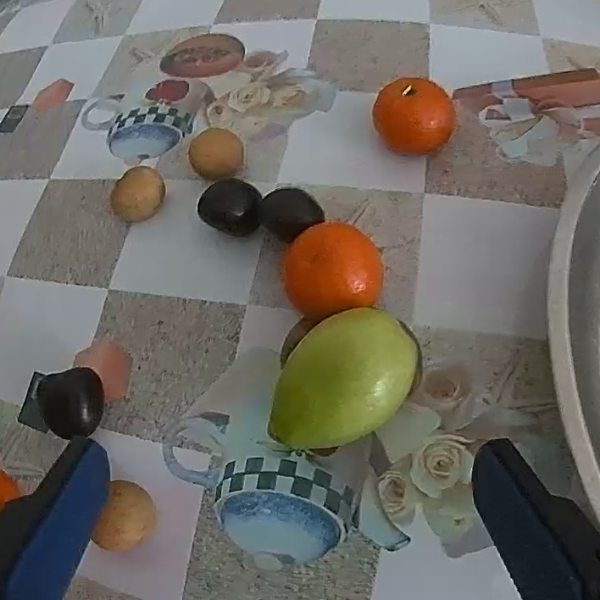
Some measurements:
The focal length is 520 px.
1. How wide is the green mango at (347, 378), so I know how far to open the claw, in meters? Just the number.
0.052
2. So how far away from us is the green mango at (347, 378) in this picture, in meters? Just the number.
0.157
